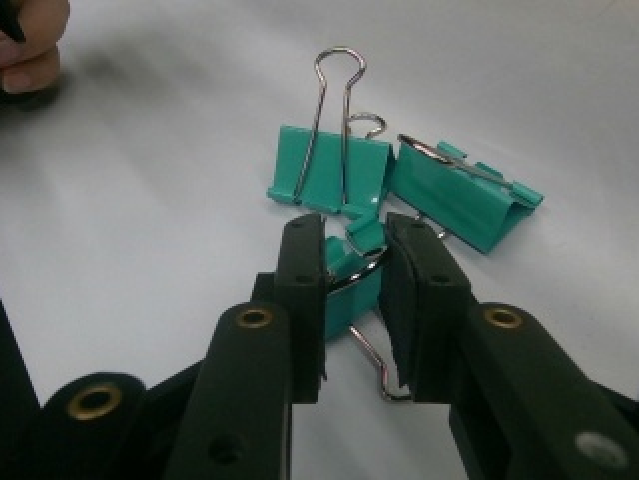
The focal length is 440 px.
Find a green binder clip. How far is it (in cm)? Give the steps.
Position in the image: (462, 195)
Endpoints: (398, 161), (514, 224)
Size in the image = sqrt((514 - 398)^2 + (224 - 161)^2) = 132 px
Actual size: about 4.2 cm
Distance from the camera = focal length * actual size / size in the image = 440 * 4.2 / 132 = 14.0 cm
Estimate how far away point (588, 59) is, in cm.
18.2
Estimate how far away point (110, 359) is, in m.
0.14
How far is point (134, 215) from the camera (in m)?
0.17
